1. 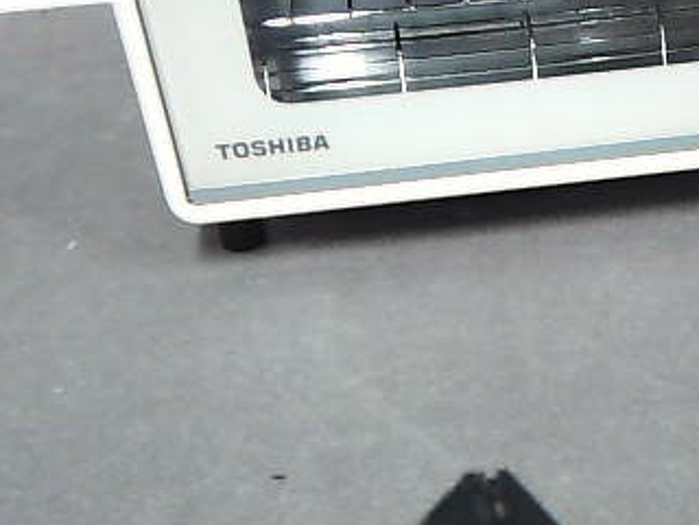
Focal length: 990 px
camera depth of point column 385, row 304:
15.0 inches
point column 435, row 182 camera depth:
15.3 inches
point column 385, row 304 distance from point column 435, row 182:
2.1 inches
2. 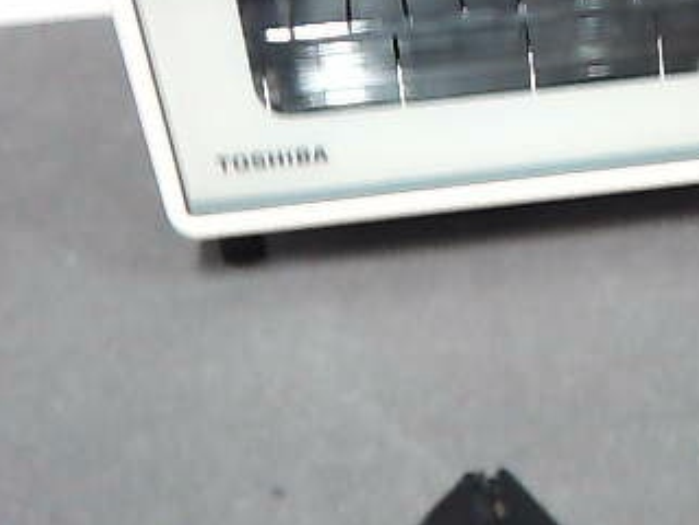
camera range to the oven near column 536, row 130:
15.1 inches
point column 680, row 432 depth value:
11.9 inches
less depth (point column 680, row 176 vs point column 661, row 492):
point column 661, row 492
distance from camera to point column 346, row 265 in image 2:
16.5 inches
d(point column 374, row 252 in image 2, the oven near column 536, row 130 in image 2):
3.5 inches
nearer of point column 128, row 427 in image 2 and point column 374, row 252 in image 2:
point column 128, row 427 in image 2
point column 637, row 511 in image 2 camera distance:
10.9 inches
